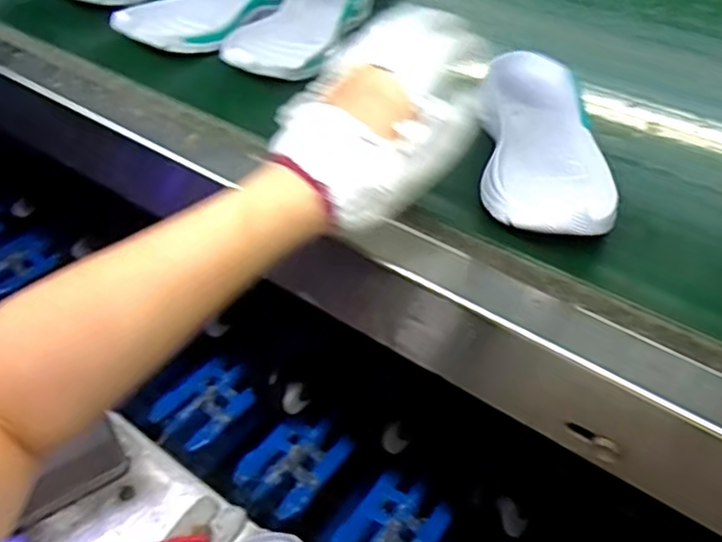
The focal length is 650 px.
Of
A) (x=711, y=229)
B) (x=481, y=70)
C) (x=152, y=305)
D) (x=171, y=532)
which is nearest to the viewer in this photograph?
(x=152, y=305)

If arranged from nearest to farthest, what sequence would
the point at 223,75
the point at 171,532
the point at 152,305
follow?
the point at 152,305
the point at 223,75
the point at 171,532

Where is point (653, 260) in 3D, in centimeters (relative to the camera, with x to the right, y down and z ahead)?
(19.7, -0.7, 43.2)

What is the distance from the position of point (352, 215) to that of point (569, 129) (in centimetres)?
20.8

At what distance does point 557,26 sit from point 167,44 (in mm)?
411

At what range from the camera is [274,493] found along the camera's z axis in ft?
2.468

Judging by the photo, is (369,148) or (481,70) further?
(481,70)

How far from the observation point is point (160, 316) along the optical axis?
33.1 centimetres

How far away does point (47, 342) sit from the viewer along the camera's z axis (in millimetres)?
302

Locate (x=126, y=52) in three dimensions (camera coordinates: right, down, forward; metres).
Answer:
(-0.241, -0.225, 0.661)

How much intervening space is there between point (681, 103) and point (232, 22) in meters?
0.430

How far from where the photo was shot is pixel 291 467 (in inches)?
30.19

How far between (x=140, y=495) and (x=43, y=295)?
0.463 meters

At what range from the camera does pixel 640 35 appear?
68.1cm

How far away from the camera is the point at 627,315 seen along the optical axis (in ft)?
1.256

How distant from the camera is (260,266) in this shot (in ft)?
1.185

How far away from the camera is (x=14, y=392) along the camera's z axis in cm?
29.8

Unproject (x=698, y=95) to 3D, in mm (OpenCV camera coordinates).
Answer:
(312, -162, 588)

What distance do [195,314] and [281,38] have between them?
13.65 inches

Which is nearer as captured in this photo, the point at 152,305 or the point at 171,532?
the point at 152,305

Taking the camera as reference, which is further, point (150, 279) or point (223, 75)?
point (223, 75)

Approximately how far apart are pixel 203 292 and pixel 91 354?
0.062m

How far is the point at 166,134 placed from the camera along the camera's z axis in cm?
49.9
